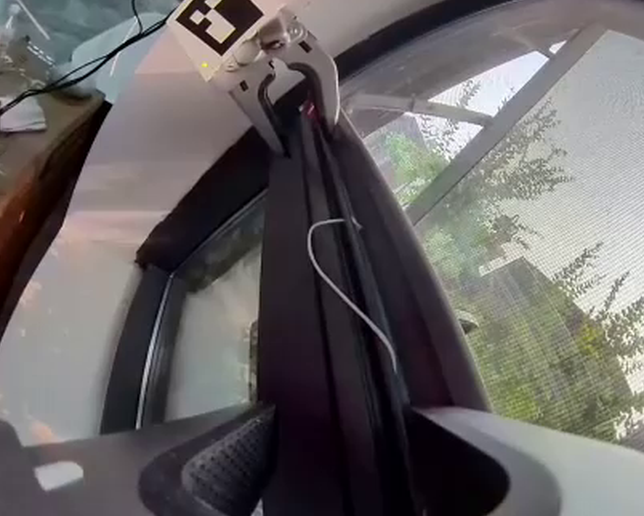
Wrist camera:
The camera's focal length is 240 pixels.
Identify the one closer to the camera: point (369, 361) or point (213, 245).
a: point (369, 361)
b: point (213, 245)

a: point (369, 361)

Distance from camera: which is greater, point (361, 362) or point (146, 345)?
a: point (146, 345)
b: point (361, 362)

a: point (146, 345)

depth of point (119, 193)
a: 49.9 cm
b: 85.3 cm

a: 49.9 cm

Estimate how far from the lens point (119, 351) is.
a: 53.0 cm
b: 24.9 cm

a: 53.0 cm

How far from the camera would you say point (204, 268) is?
a: 117.9 cm
b: 196.8 cm
c: 70.7 cm
d: 42.3 cm

c: 70.7 cm

